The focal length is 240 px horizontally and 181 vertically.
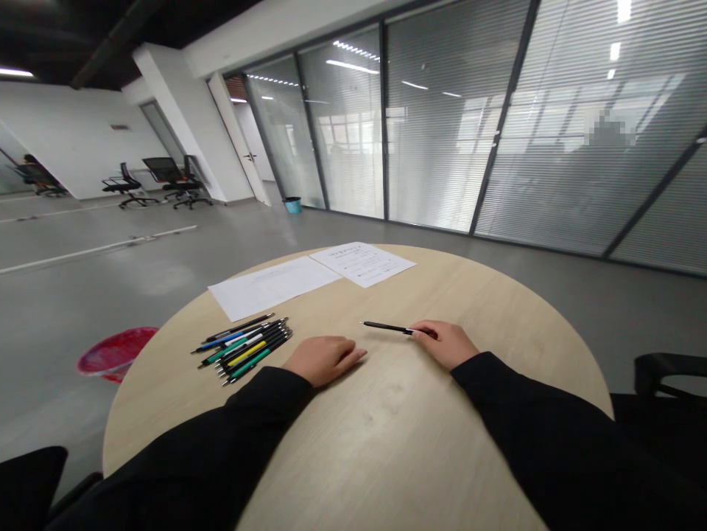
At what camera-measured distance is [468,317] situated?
48.2 centimetres

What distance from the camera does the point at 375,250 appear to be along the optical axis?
833mm

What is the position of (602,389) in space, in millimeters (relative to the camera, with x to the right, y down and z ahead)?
(380, 251, 325)

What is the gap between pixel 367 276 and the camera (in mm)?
671

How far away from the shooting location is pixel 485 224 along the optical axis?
8.001 ft

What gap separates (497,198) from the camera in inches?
102.85

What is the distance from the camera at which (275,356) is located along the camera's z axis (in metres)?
0.436

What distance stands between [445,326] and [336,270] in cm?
41.0

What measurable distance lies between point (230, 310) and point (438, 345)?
0.465 meters

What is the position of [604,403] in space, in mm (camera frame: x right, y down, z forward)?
(361, 263, 306)

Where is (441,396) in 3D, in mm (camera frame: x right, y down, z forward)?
(135, 264, 344)

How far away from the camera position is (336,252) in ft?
2.721

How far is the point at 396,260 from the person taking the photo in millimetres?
754

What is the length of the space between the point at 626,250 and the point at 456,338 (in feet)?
8.287

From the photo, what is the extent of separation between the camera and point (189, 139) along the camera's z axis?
4.449m
